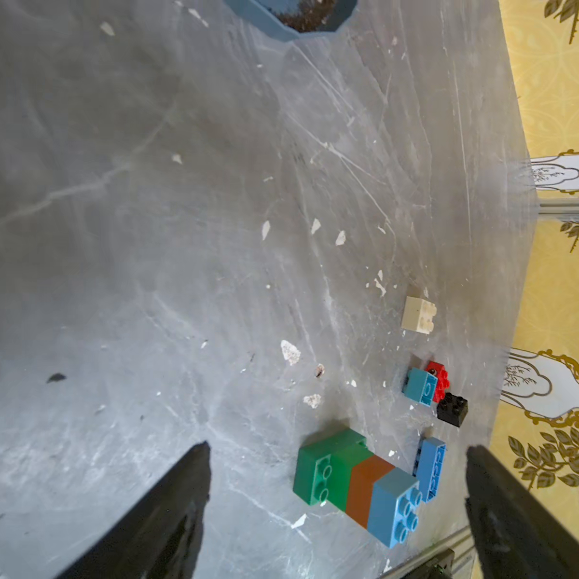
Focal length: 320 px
Prompt: depth of the blue brick at (396,495)
Response: Approximately 21.1 cm.

Prompt: What lateral and vertical jog brings the TCP onto the line toward the blue brick at (396,495)?
Response: 4.1 cm to the right, 12.5 cm down.

